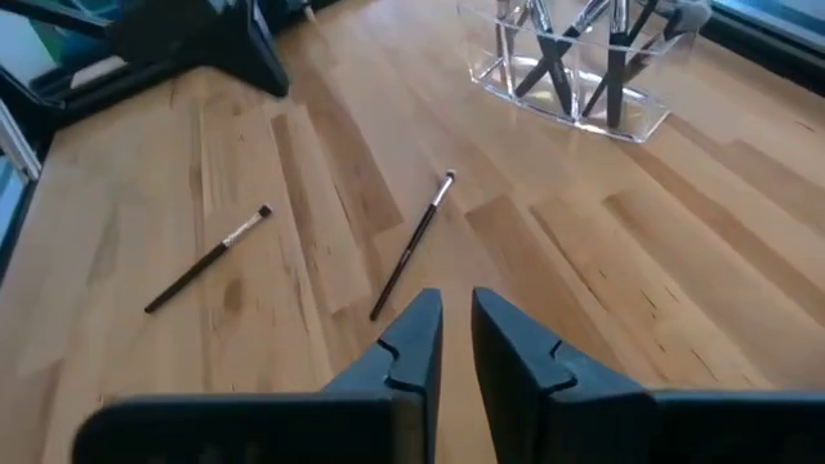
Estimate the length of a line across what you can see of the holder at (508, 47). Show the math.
True span ≈ 22.4 cm
Edge pixels: (465, 39), (679, 86)
Span in the image = √((679 - 465)² + (86 - 39)²) = 219 px
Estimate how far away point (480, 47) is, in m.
0.452
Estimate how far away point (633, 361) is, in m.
0.236
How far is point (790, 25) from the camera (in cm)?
33.2
